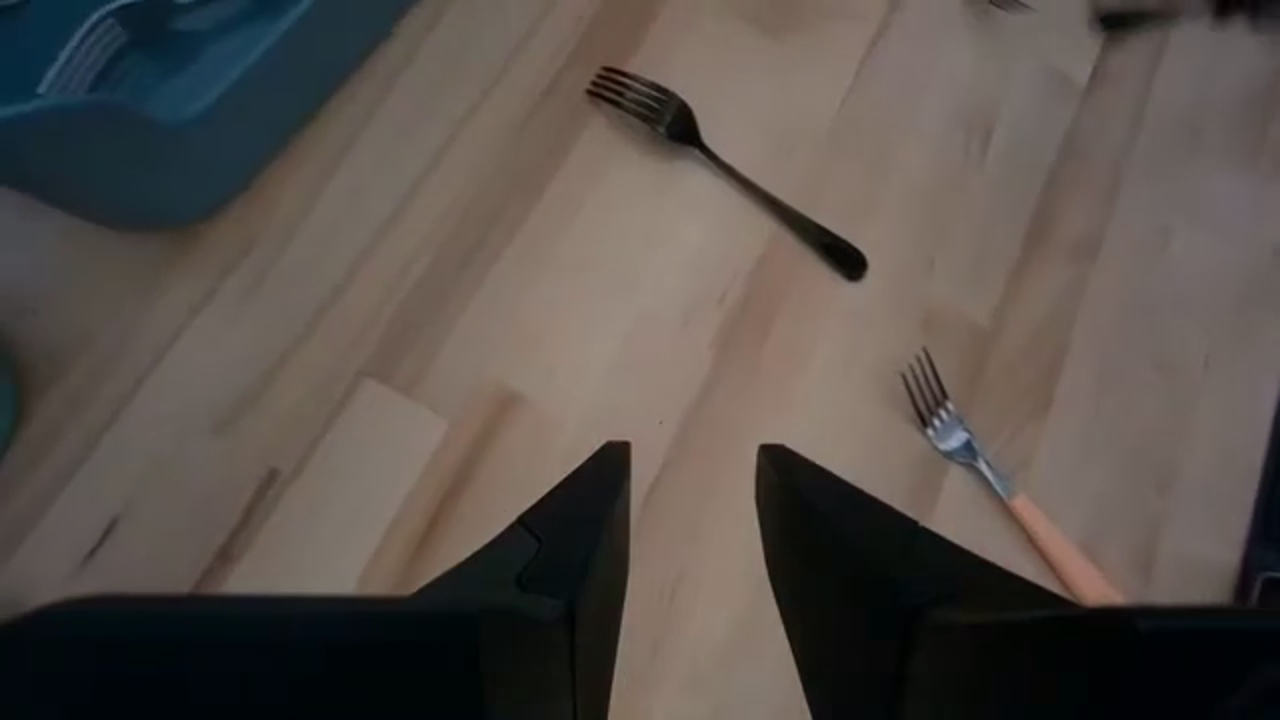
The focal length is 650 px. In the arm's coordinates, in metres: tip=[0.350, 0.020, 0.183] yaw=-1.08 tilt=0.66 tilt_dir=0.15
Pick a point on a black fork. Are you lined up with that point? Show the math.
Black fork: pixel (621, 89)
Going straight down, the gripper lands at: (564, 519)
Error right in the picture ~ 0.020 m
Error up in the picture ~ 0.212 m
Picture right, in the arm's axes = (cos(yaw), sin(yaw)) = (cos(-1.08), sin(-1.08)) = (0.471, -0.882)
Picture up, in the arm's axes = (-sin(yaw), cos(yaw)) = (0.882, 0.471)
Move = error right * picture right + error up * picture up = 0.020 * (0.471, -0.882) + 0.212 * (0.882, 0.471) = (0.196, 0.082) m
Goal = tip + move = (0.350, 0.020) + (0.196, 0.082) = (0.546, 0.102) m
Distance to move = sqrt(0.196**2 + 0.082**2) = 0.212 m
Lined up (within 0.02 m)? 0.212 >= 0.02, so no
